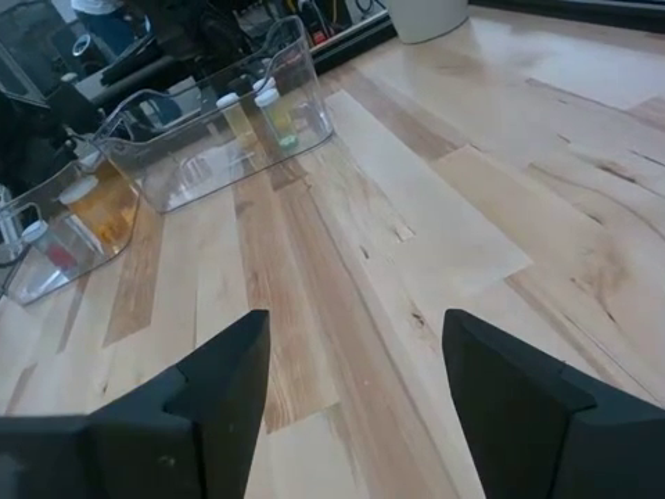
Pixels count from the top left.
Of the two, the point at (367, 275) and the point at (298, 63), which is closest to the camera? That would be the point at (367, 275).
The point at (162, 175) vs the point at (452, 380): is the first one farther from the camera? yep
Depth reading at the point at (87, 223) (centimeters)? A rough figure will do. 49 centimetres from the camera.
How far from the camera would you say the point at (176, 49) is (centimeters)? A rough figure will do. The depth is 59 centimetres.
What is the depth value of the point at (356, 477) (centimeters)? A rough figure will do. 22 centimetres, roughly.
Roughly how far is the point at (298, 63) from the point at (87, 223) in the actual scene (centimeters)? A rough figure will do. Close to 29 centimetres.
I'm wondering how far the point at (356, 477) is from the point at (367, 275). In centimeters, please. A rough figure will do. Around 14 centimetres, point to point.
